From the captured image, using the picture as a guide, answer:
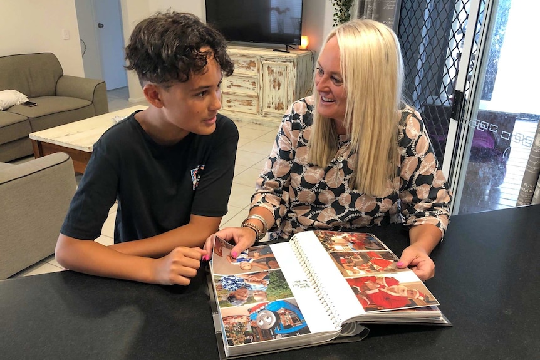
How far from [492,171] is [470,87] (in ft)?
1.45

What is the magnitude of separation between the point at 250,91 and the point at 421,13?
2304 mm

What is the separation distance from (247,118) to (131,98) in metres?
1.85

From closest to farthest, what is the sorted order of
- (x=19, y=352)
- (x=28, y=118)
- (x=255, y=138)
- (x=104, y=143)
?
1. (x=19, y=352)
2. (x=104, y=143)
3. (x=28, y=118)
4. (x=255, y=138)

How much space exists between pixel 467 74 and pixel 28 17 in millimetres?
4146

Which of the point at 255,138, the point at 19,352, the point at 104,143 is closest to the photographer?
the point at 19,352

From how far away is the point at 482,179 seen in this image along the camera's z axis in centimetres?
208

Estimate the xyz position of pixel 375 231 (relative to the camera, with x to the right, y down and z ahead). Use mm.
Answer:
(264, 130, 1011)

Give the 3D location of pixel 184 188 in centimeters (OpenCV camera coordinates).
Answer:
(-22, 2, 104)

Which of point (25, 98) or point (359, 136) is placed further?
point (25, 98)

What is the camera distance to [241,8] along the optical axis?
474 cm

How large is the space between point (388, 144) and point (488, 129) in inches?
45.0

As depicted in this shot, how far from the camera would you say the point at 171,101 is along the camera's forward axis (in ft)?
2.91

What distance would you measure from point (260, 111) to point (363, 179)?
3.78 meters

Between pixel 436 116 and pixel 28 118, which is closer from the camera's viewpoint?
pixel 436 116

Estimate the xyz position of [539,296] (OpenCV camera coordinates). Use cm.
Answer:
(53, 23, 80)

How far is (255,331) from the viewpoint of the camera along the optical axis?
2.12 feet

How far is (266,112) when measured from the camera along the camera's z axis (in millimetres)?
4734

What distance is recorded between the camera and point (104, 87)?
4.12 meters

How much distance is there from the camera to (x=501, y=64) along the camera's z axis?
182cm

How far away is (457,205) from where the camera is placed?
221 cm

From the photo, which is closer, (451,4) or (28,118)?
(451,4)

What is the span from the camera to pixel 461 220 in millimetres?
1091
